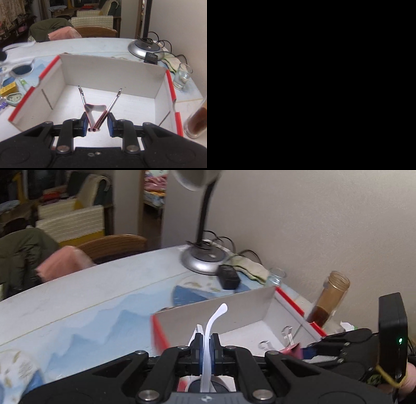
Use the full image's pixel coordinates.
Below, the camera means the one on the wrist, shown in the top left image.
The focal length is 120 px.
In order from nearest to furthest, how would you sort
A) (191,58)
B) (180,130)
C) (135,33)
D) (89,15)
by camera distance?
1. (180,130)
2. (191,58)
3. (135,33)
4. (89,15)

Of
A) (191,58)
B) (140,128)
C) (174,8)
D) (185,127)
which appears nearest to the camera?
(140,128)

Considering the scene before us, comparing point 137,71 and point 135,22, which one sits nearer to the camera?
point 137,71

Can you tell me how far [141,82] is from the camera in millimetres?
295

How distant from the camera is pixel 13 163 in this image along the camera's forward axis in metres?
0.033

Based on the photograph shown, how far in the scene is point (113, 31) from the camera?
707mm

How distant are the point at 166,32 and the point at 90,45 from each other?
50.9 centimetres

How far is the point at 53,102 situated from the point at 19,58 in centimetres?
43.5

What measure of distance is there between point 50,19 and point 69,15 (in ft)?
7.486

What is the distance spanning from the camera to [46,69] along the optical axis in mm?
245

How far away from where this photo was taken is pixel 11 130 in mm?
230

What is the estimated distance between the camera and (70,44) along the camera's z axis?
1.905 ft

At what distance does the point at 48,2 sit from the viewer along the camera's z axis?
11.949 ft

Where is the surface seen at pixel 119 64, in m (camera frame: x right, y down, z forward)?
(0.038, -0.047, 0.275)

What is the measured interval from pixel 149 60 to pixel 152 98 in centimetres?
15.4

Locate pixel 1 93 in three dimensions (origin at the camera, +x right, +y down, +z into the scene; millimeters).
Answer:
(-349, 29, 287)

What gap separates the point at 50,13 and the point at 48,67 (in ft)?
17.243

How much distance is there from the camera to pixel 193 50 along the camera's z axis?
42.1 cm

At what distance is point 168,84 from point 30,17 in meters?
4.935

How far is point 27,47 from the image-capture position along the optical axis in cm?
60.2

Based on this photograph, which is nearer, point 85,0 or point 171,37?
point 171,37

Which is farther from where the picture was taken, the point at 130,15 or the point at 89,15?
the point at 89,15

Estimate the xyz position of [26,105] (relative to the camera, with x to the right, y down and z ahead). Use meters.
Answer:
(-0.146, 0.040, 0.185)
